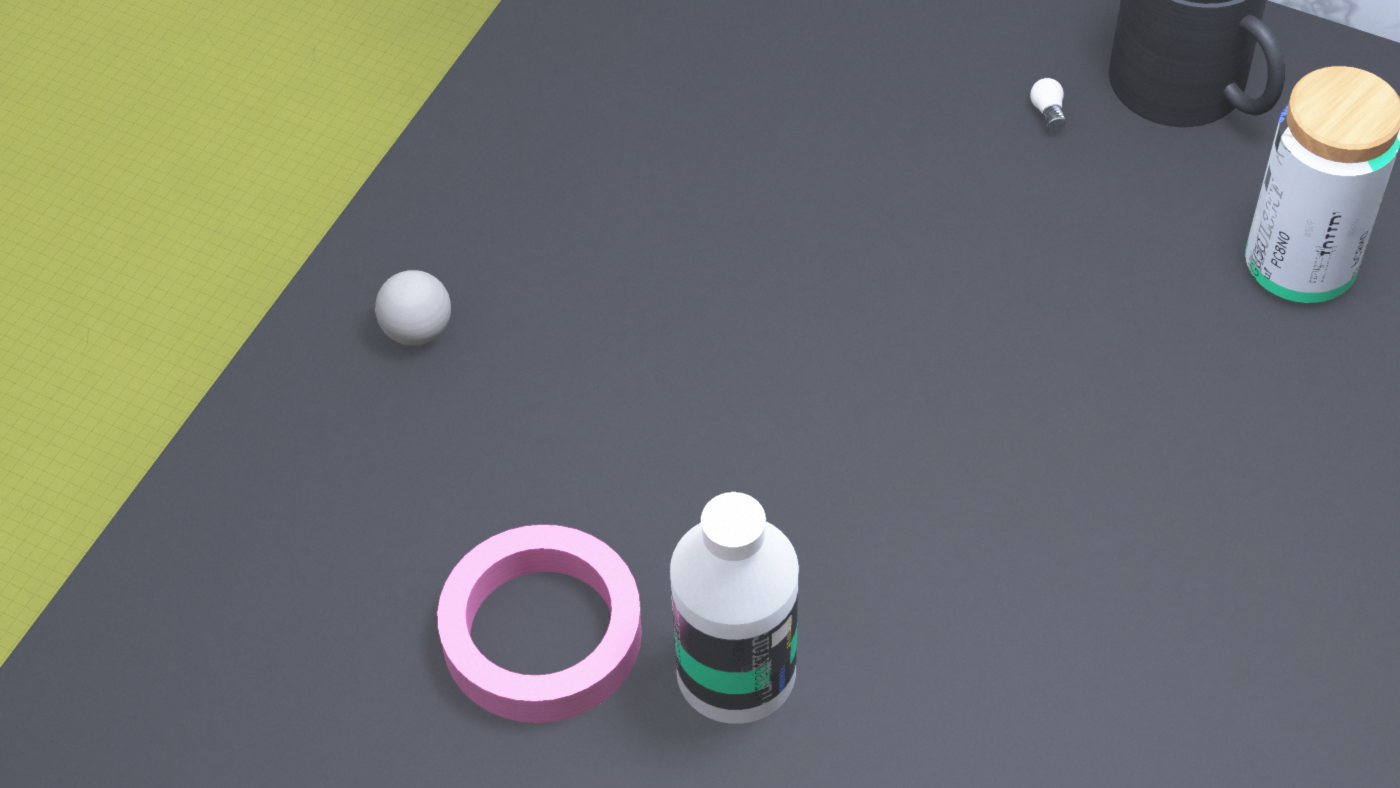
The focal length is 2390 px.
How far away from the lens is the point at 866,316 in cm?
137.3

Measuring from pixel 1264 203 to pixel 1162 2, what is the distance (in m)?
0.14

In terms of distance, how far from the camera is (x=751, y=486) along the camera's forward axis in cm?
130.7

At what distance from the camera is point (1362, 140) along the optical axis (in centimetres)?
126.1

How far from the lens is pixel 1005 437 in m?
1.32

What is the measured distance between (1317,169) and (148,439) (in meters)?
1.23

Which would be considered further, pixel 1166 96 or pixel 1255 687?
pixel 1166 96

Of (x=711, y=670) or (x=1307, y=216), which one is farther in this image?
(x=1307, y=216)

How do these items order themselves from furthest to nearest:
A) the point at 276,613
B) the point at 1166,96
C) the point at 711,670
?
the point at 1166,96 > the point at 276,613 > the point at 711,670

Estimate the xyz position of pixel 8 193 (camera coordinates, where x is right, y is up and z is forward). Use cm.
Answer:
(-67.7, 19.6, 233.9)

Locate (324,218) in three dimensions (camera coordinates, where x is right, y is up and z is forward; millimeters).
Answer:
(-363, 170, 2312)

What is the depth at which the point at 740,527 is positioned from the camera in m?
1.12

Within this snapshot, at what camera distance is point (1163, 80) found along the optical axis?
142.2 cm

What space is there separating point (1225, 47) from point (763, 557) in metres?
0.47

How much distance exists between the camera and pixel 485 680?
121.4 cm

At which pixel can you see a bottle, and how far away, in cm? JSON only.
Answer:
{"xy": [735, 612], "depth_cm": 113.8}

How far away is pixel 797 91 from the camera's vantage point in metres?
1.47

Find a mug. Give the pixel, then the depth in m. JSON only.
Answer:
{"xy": [1192, 59], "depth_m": 1.402}

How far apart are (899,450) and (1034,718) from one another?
177 mm
